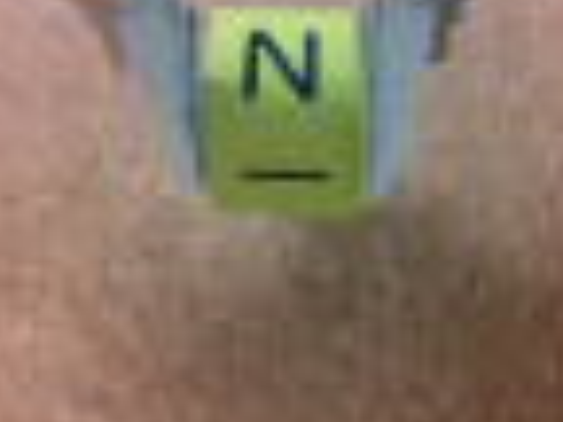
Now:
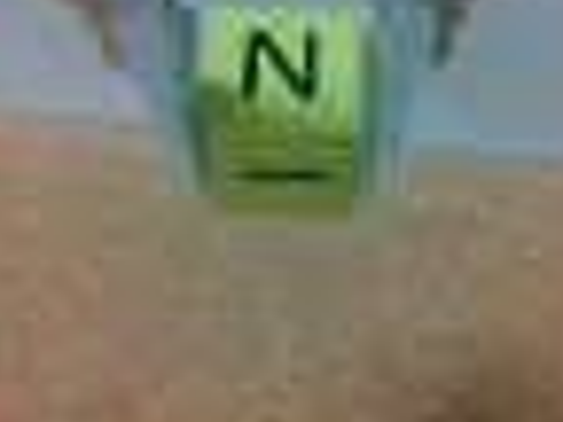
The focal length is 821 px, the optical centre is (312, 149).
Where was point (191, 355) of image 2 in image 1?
out of view
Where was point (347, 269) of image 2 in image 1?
[57, 90]
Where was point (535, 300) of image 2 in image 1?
hidden
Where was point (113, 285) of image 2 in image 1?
out of view
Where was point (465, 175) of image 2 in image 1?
out of view
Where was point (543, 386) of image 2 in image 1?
hidden
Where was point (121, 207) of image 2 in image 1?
out of view
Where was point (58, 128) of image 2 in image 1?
out of view
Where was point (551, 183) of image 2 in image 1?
out of view
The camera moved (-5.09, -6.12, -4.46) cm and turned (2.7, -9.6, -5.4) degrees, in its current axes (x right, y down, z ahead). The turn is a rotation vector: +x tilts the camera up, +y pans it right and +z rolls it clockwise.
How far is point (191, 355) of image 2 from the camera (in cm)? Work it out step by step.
Same point in image 1: out of view, so can't triangulate
Estimated depth ≈ 31.5 cm
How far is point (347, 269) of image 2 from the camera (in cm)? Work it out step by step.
Same point in image 1: (57, 90)
Lens distortion: small
Without the rotation = (57, 90) rotated by (-2.7, 9.6, 5.4) degrees = (207, 114)
Parallax in y = 114 − 269 = -155 px
Pixels from centre = 114 − 149 = -35 px
Depth = (focal length × move down − pixels from centre × move ahead) / parallax = (821 × (-6.12) − (-35) × (-4.46)) / (-155) = (-5024.52 − 156.1) / (-155) = -5180.62 / (-155) = 33.4 cm
